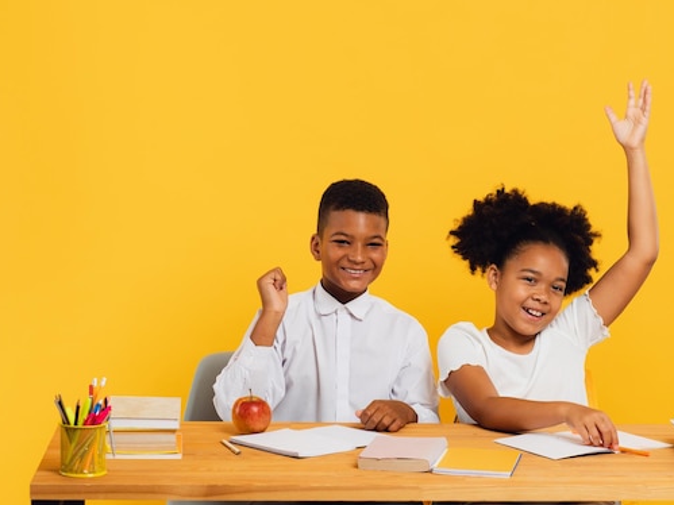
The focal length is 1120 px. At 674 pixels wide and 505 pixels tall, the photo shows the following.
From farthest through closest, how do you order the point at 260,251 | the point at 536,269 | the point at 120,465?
the point at 260,251 → the point at 536,269 → the point at 120,465

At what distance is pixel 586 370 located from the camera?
3228 mm

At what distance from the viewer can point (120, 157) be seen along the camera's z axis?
390cm

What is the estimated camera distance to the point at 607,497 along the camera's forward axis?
205 cm

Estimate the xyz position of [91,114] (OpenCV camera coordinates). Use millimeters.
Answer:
(-847, -477, 3898)

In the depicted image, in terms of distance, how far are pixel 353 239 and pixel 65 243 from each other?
4.36ft

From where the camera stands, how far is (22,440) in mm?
3971

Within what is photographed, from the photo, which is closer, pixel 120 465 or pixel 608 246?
pixel 120 465

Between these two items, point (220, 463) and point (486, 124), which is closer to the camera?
point (220, 463)

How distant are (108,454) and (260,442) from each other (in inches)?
12.5

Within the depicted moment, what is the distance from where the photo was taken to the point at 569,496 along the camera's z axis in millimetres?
2041

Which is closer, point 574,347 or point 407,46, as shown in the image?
point 574,347

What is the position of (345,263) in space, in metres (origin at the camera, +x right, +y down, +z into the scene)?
(0.02, 0.03, 3.01)

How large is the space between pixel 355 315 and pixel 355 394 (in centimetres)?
22

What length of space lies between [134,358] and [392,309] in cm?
120

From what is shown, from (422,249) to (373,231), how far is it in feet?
3.01

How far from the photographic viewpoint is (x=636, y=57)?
3938 millimetres

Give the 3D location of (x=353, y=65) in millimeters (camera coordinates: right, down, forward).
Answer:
(57, -654, 3928)

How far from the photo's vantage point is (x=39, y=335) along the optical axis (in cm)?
393

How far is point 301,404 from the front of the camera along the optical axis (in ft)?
10.1

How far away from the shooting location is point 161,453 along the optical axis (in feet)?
7.37

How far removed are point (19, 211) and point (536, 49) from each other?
6.19ft

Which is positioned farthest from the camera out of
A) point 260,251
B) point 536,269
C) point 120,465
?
point 260,251
